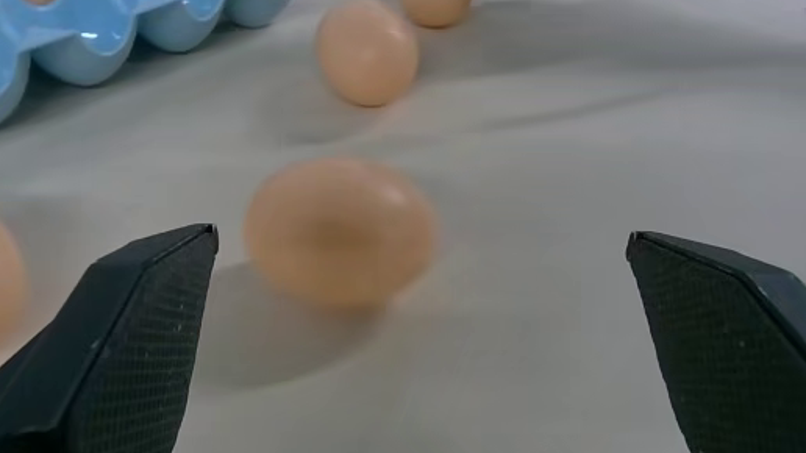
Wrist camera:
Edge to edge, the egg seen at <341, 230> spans 52 millimetres.
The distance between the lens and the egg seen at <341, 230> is 155 millimetres.
